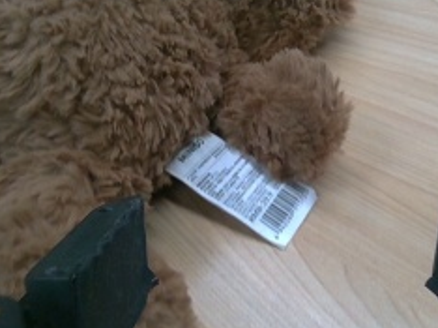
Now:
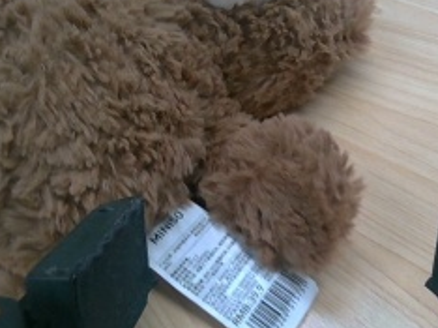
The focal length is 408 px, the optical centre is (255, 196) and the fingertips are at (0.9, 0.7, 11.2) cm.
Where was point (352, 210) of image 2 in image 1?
[344, 121]
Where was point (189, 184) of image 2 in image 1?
[209, 117]
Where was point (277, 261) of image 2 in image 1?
[284, 173]
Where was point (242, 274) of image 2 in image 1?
[255, 185]
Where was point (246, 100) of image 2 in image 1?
[253, 53]
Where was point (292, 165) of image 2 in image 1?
[296, 86]
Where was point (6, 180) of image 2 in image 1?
[78, 90]
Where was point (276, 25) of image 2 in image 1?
out of view
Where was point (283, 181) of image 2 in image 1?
[289, 98]
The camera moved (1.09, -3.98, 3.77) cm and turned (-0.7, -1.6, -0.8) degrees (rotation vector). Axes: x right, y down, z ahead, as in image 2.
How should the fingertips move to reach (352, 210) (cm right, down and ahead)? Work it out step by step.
Match in image 1: (344, 121)
Lens distortion: small
With the camera's turn undone = (344, 121) rotated by (0.7, 1.6, 0.8) degrees = (357, 117)
Disparity in y = 117 - 210 = -93 px
Pixels from centre = 117 - 196 = -79 px
Depth = (focal length × move down - pixels from centre × move ahead) / disparity = (408 × (-3.98) - (-79) × 3.77) / (-93) = (-1623.84 - (-297.83)) / (-93) = -1326.01 / (-93) = 14.3 cm
Right of the camera = (x - centre x) × depth / focal length = (352 - 255) × 14.3 / 408 = 3.4 cm
Down from the camera = (y - centre y) × depth / focal length = (210 - 196) × 14.3 / 408 = 0.5 cm
From the fingertips = (right, down, depth) - fingertips = (3.4, 0.5, 14.3) - (0.9, 0.7, 11.2) = (2.5, -0.2, 3.1) cm
Would the fingertips close on that exact spot? no
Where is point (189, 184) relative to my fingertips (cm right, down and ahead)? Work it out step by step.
Match in image 1: (209, 117)
Lens distortion: small
With the camera's turn undone = (209, 117) rotated by (0.7, 1.6, 0.8) degrees = (222, 111)
Disparity in y = 111 - 184 = -73 px
Pixels from centre = 111 - 196 = -85 px
Depth = (focal length × move down - pixels from centre × move ahead) / disparity = (408 × (-3.98) - (-85) × 3.77) / (-73) = (-1623.84 - (-320.45)) / (-73) = -1303.39 / (-73) = 17.9 cm
Right of the camera = (x - centre x) × depth / focal length = (189 - 255) × 17.9 / 408 = -2.9 cm
Down from the camera = (y - centre y) × depth / focal length = (184 - 196) × 17.9 / 408 = -0.5 cm
From the fingertips = (right, down, depth) - fingertips = (-2.9, -0.5, 17.9) - (0.9, 0.7, 11.2) = (-3.8, -1.2, 6.7) cm
Would the fingertips close on that exact spot? no
